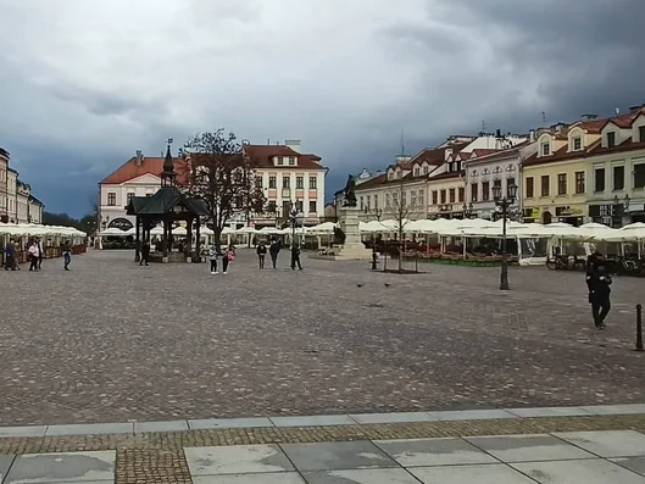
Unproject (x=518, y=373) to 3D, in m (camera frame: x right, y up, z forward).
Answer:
(2.66, -1.84, 11.19)

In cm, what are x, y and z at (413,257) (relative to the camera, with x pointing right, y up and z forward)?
(568, -101, 5084)

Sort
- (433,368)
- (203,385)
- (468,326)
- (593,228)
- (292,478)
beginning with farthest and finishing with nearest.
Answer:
(593,228), (468,326), (433,368), (203,385), (292,478)

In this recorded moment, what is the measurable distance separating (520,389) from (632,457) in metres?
3.13

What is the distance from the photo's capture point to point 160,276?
33.6 metres

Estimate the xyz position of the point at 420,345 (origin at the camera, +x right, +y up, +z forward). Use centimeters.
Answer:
(162, -180, 1361)

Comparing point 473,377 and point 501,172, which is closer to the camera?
point 473,377

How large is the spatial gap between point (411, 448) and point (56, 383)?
16.2ft

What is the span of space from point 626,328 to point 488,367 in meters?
6.64

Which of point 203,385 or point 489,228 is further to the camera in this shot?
point 489,228

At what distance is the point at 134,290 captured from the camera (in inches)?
978

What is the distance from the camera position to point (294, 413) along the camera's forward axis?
8221 millimetres

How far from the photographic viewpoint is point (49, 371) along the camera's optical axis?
403 inches

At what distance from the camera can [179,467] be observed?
605 centimetres

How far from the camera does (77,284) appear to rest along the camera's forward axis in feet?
89.5

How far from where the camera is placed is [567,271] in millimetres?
42672

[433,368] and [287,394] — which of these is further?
[433,368]

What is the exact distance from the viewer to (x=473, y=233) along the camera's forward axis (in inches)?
1631

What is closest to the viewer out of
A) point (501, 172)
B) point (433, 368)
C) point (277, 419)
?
point (277, 419)

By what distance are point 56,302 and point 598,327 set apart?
44.0 feet

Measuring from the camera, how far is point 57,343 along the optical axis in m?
12.8

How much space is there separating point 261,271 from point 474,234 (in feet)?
37.4

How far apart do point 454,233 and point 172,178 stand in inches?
801
